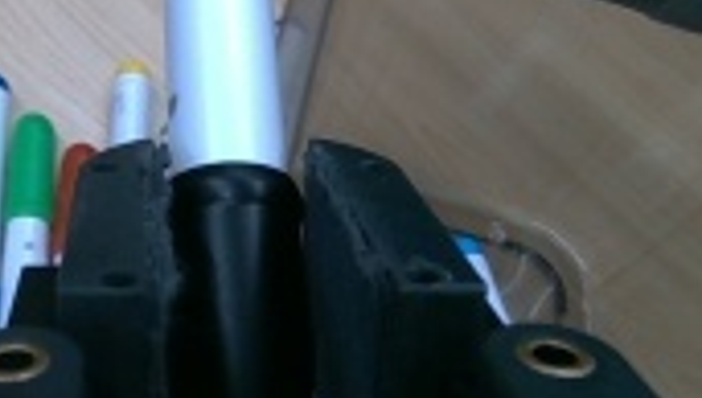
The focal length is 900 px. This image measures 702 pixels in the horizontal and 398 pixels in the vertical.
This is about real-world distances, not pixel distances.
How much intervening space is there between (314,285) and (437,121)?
26.7cm

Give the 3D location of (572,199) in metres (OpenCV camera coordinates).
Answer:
(0.085, -0.001, 0.383)

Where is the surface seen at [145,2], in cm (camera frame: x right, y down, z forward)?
(-8.8, -8.5, 37.4)

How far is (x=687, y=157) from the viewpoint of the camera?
13.26 inches

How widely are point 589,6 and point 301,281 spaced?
0.23 m

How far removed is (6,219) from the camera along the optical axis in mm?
285

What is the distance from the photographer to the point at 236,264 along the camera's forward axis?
0.09 meters

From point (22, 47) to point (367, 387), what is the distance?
0.998 feet

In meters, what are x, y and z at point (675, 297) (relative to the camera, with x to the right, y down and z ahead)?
(0.112, 0.035, 0.353)

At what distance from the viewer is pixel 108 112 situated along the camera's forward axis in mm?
337

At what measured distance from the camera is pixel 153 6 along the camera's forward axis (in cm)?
37.5

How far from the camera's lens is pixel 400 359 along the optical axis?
7.5 centimetres

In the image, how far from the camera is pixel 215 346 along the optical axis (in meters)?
0.09

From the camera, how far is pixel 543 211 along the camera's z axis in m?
0.38

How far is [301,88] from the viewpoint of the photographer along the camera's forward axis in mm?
198
